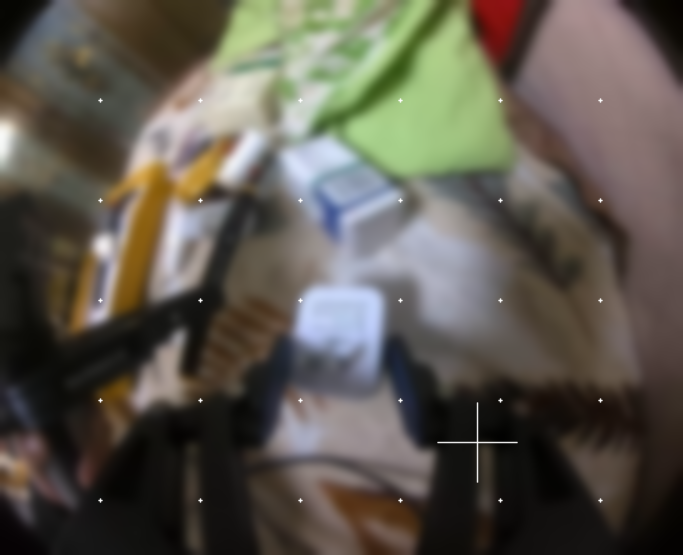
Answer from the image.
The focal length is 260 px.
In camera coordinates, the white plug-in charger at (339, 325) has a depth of 11.2 cm.
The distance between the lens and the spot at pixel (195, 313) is 14.3 cm.
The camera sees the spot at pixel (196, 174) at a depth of 20.1 cm.
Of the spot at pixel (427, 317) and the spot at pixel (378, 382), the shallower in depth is the spot at pixel (378, 382).
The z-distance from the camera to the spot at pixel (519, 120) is 12.0 cm.
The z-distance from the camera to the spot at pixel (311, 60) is 14.2 cm.
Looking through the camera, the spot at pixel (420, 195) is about 15.4 cm away.
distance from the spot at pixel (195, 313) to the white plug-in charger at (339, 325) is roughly 9.3 cm
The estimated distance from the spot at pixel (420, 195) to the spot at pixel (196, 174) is 19.3 cm.
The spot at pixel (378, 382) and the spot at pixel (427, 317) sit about 5.1 cm from each other.
